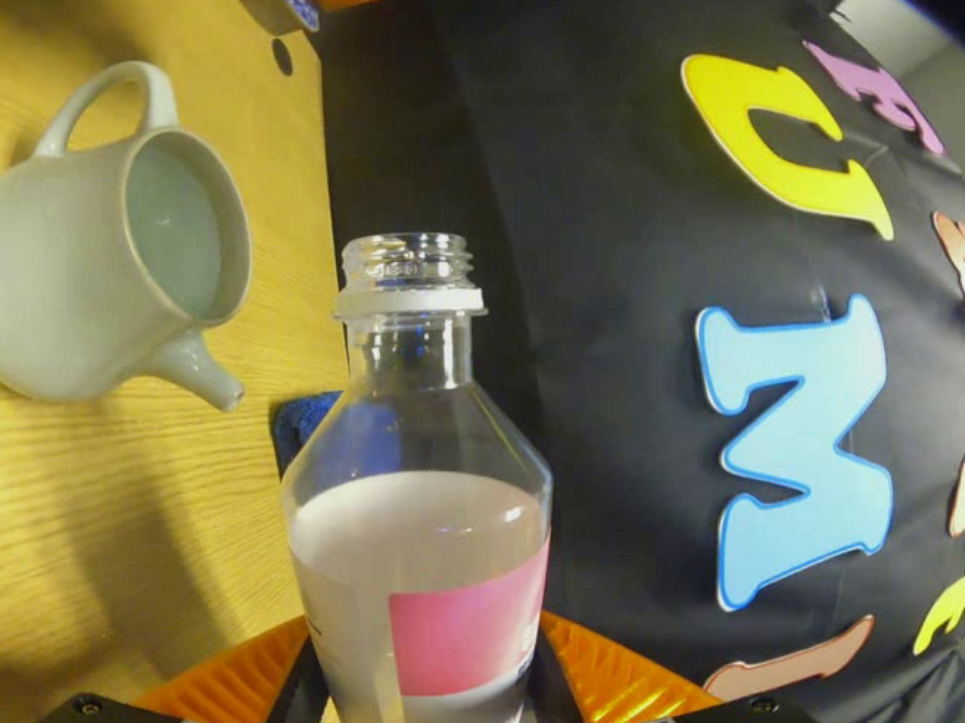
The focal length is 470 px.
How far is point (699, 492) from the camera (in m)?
0.403
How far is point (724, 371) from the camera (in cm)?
38.8
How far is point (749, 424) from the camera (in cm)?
39.1
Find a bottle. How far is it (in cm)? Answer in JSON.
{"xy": [416, 480], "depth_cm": 8.7}
